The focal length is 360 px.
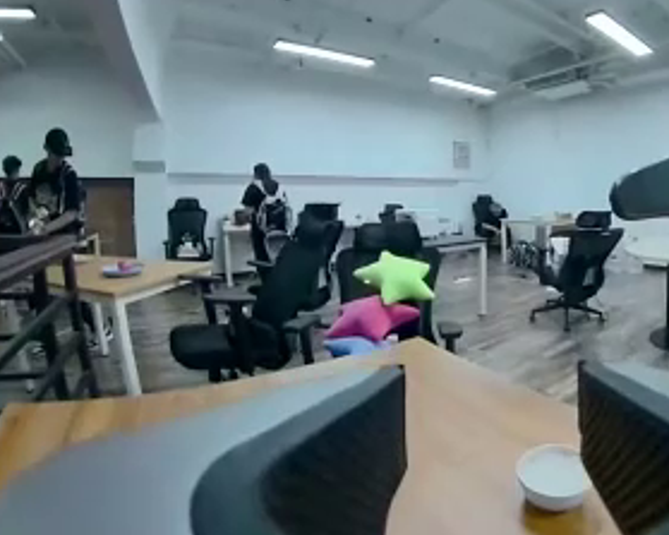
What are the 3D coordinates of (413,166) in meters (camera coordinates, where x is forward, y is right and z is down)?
(6.204, 1.327, -1.782)

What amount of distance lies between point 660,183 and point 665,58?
18.035 ft

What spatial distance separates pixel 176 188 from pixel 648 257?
218.96 inches

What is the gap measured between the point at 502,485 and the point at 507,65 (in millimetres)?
6420

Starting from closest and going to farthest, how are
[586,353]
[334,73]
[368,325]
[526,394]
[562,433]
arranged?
[562,433] → [526,394] → [368,325] → [586,353] → [334,73]

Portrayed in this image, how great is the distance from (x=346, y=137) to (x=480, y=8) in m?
2.961

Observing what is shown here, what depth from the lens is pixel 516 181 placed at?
5.743 meters

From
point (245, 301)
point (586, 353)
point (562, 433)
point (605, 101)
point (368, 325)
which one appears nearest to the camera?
point (562, 433)

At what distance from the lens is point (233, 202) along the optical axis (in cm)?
552.6

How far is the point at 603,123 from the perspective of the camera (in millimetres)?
4089

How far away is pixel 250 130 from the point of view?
210.58 inches

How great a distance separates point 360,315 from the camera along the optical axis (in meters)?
1.579

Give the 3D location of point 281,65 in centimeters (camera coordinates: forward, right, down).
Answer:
(524.2, -98.5, -295.6)

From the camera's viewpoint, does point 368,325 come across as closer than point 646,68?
Yes

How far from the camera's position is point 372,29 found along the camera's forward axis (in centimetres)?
427.3

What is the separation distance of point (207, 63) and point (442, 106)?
403.6cm

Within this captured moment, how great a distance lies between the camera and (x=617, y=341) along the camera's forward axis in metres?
2.188

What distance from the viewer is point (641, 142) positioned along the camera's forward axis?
3563 mm

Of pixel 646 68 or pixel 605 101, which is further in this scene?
pixel 605 101

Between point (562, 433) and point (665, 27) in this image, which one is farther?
point (665, 27)

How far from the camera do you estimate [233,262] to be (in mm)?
5561

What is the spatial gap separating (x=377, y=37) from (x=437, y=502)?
201.88 inches

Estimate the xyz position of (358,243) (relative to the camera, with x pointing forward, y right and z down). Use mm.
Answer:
(1925, 119, -122)
